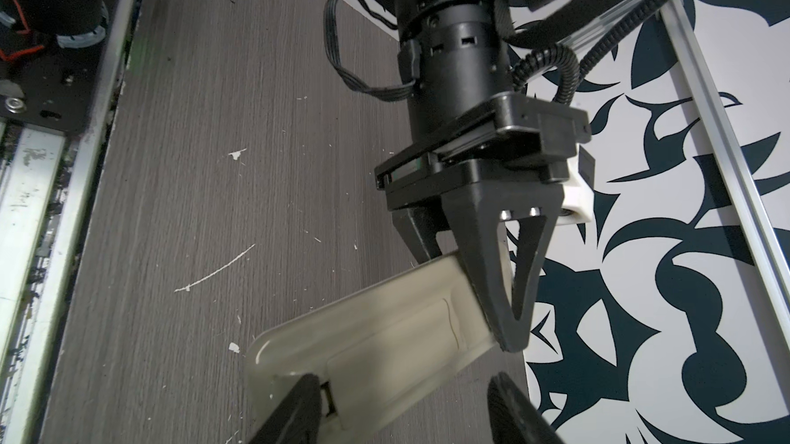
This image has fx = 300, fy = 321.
Measured from the fingertips, the battery cover at (391, 363) is 1.8 cm away.
